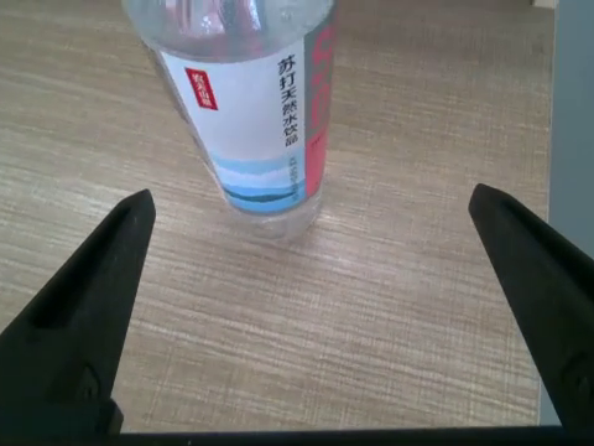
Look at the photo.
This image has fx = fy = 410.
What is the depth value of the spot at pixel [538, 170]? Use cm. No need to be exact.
Approx. 25 centimeters

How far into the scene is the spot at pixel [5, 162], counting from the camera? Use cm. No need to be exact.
Approx. 26 centimeters

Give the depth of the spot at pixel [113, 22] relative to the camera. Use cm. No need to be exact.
Approx. 29 centimeters

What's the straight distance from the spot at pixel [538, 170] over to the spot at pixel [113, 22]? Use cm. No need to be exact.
Approx. 31 centimeters

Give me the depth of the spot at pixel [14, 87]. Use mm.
Approx. 277 millimeters

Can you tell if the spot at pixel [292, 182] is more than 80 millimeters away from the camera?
Yes

